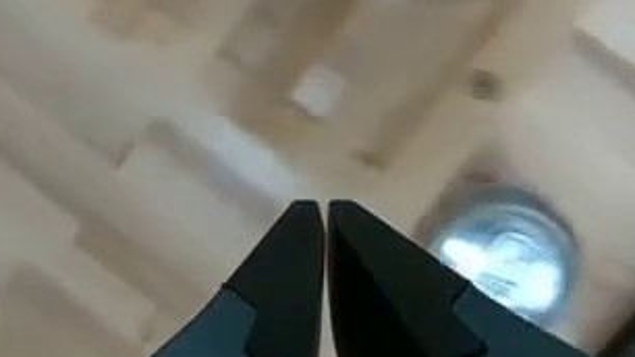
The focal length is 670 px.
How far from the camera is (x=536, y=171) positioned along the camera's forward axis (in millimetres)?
374

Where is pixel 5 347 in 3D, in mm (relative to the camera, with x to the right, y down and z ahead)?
(-204, 110, 435)

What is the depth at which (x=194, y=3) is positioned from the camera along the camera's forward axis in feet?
0.691

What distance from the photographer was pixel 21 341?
433 mm

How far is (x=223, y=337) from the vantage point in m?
0.064

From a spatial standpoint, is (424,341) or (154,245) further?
(154,245)

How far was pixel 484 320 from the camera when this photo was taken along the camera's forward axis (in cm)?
6.9

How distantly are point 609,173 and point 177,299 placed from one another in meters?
0.256

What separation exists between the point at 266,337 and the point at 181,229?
349 millimetres

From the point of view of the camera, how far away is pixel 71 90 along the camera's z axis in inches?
15.54

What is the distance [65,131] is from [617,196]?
0.316 meters

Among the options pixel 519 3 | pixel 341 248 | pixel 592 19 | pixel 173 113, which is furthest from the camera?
pixel 173 113

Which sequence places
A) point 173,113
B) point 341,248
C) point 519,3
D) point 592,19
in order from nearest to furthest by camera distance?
1. point 341,248
2. point 519,3
3. point 592,19
4. point 173,113

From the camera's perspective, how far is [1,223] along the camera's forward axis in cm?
41.8

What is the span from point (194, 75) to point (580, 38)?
231mm

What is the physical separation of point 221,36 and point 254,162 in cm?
18.3

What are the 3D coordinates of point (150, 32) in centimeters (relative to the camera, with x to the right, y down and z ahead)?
(-5.5, -4.8, 21.4)

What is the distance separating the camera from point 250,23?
0.210 meters

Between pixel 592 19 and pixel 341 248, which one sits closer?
pixel 341 248

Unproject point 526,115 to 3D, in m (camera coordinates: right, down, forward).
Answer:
(0.111, -0.035, 0.369)

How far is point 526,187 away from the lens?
37.7 centimetres

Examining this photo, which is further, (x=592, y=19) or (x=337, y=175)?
(x=592, y=19)

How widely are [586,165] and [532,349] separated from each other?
33.1cm
